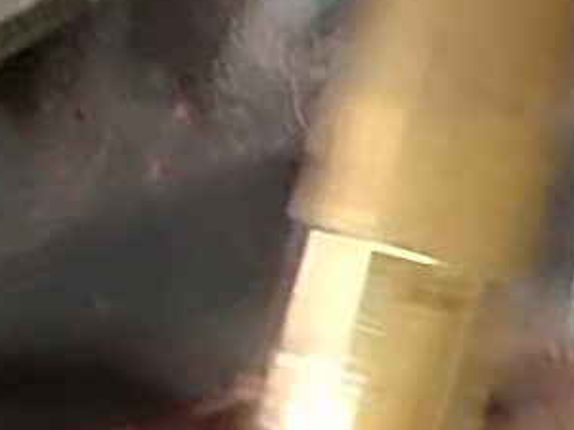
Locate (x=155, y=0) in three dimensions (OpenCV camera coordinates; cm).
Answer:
(-3.9, -6.4, 42.2)

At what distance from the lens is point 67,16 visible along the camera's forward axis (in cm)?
40.0

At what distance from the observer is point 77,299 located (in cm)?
43.2

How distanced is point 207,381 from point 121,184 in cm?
10.3

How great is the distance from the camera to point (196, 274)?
0.444 meters

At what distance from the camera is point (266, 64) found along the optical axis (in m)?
0.417

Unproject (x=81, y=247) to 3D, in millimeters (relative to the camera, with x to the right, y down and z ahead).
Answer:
(-62, 10, 416)

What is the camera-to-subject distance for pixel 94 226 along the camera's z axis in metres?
0.412

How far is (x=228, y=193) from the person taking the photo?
1.395 feet

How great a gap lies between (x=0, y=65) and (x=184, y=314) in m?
0.107

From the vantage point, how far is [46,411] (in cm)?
46.0

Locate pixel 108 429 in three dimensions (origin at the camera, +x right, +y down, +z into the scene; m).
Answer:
(-0.062, 0.074, 0.476)

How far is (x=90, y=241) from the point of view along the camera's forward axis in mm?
416

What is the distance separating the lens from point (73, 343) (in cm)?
44.5
